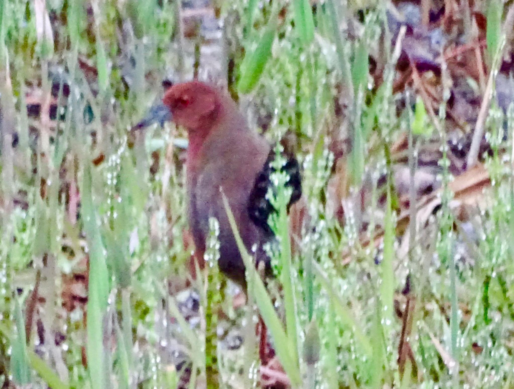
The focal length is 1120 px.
farther from lens, the bird or the green leaf located at <344, 313>: The bird
est. distance the bird located at <225, 173> to the spot at pixel <104, 15>: 0.171 meters
measured depth of the green grass blade located at <387, 264>: 0.546 meters
viewer distance to the brown dry leaf located at <430, 203>: 0.726 meters
camera-to-spot at pixel <43, 278> distance: 0.553 meters
camera-nearest of the spot at pixel <196, 210> and the spot at pixel <104, 15>: The spot at pixel <196, 210>
est. distance the brown dry leaf located at <430, 203> to the green leaf located at <344, 313>: 0.211 meters
